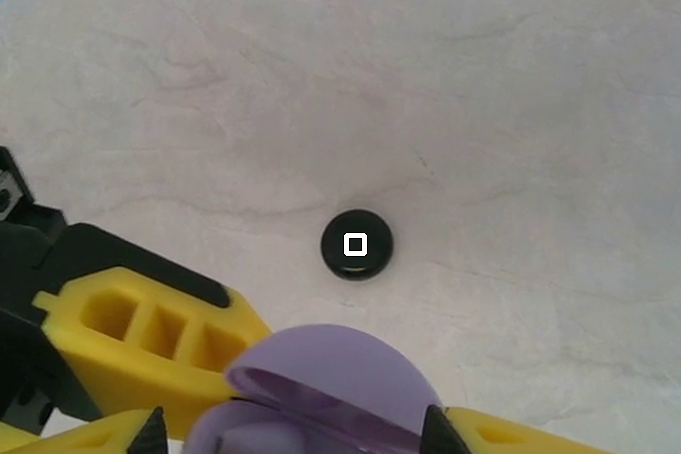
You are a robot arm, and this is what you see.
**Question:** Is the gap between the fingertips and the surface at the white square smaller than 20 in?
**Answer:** yes

